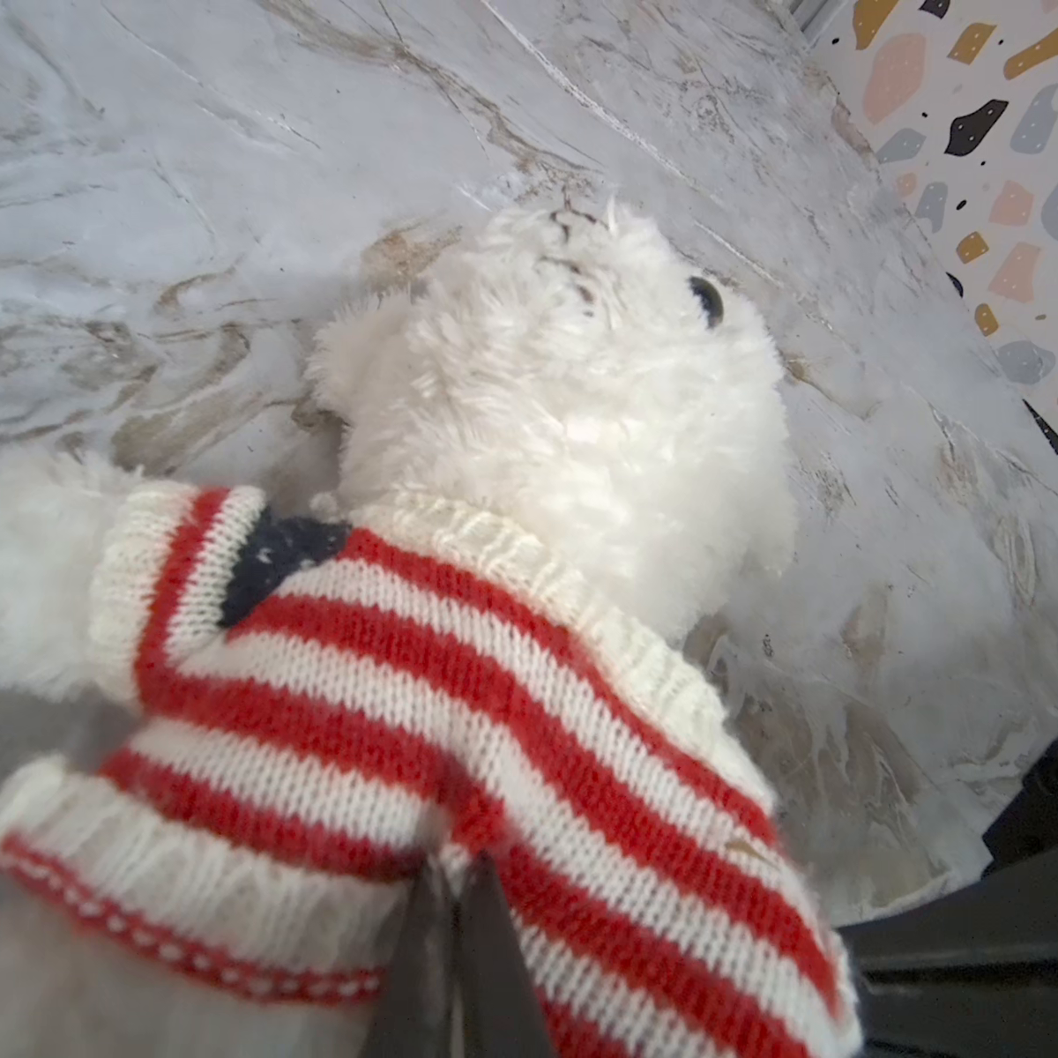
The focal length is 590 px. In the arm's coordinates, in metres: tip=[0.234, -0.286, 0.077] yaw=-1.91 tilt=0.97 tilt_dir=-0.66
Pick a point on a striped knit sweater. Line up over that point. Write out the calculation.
Striped knit sweater: at (397, 696)
Where the gripper would land: (334, 885)
Gap right in the picture: about -0.013 m, ignoring height (the point only appears right of the landing spot because of the viewpoint)
Gap up in the picture: about 0.027 m
Picture right, in the arm's axes = (cos(yaw), sin(yaw)) = (cos(-1.91), sin(-1.91)) = (-0.333, -0.943)
Picture up, in the arm's axes = (-sin(yaw), cos(yaw)) = (0.943, -0.333)
Move = gap right * picture right + gap up * picture up = -0.013 * (-0.333, -0.943) + 0.027 * (0.943, -0.333) = (0.030, 0.003) m
Target = tip + move = (0.234, -0.286) + (0.030, 0.003) = (0.264, -0.283) m
Length of the move = sqrt(0.030^2 + 0.003^2) = 0.030 m
Lined up before the move (within 0.02 m)? 0.030 >= 0.02, so no
